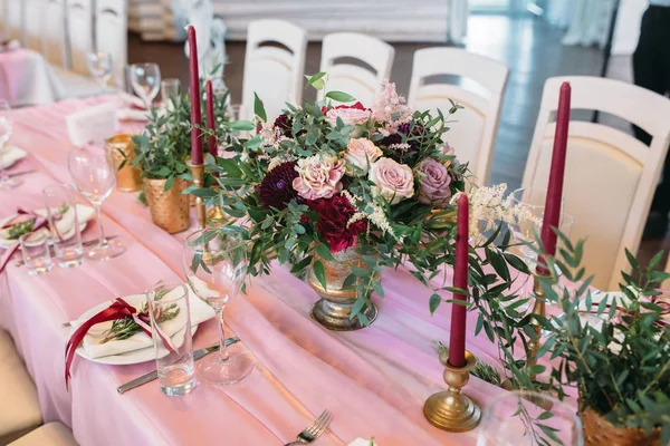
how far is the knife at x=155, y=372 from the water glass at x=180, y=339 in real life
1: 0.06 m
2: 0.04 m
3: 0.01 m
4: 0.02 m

1: 0.06 m

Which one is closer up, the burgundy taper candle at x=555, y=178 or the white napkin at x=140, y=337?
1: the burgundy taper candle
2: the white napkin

1: the burgundy taper candle

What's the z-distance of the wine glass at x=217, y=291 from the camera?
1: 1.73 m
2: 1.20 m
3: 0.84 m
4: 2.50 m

2: 1.20 m

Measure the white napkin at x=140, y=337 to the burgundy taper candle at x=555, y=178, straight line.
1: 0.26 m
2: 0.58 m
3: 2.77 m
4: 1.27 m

2: 0.58 m

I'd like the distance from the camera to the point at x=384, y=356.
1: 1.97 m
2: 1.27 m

2: 1.27 m

